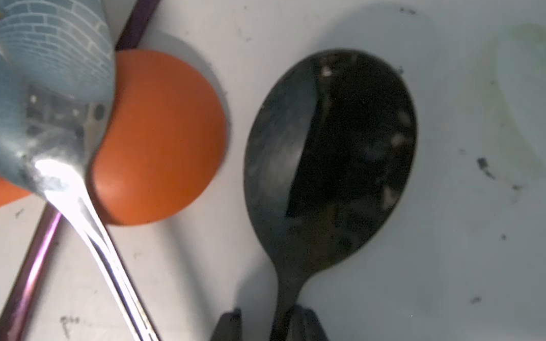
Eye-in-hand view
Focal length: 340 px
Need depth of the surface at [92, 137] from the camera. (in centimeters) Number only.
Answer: 7.7
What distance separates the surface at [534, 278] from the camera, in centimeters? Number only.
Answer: 9.9
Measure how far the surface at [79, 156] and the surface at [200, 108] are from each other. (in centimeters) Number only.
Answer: 3.0
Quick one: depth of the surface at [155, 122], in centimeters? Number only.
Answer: 8.1
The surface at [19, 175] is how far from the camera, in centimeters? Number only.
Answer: 7.8
